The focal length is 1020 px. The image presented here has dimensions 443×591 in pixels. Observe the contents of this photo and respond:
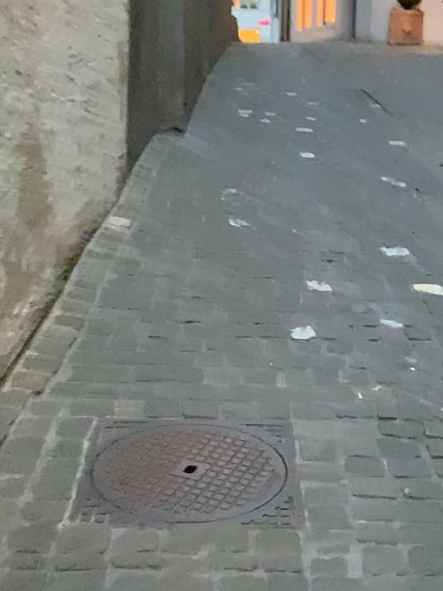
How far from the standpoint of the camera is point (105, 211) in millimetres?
4405

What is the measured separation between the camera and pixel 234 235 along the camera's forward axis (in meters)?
4.24

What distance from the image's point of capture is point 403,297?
3613mm

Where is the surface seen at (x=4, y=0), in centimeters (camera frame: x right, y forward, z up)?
(-57, 264, 77)

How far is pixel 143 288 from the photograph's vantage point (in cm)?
361

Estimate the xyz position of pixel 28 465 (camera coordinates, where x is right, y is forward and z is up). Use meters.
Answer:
(-0.45, 2.44, -0.39)

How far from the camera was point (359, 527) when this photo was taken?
2.23 meters

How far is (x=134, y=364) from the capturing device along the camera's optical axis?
302 cm

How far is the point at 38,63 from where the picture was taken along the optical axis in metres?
3.07

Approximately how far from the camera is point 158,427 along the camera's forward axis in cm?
269

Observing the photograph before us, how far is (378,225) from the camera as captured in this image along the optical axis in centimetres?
445
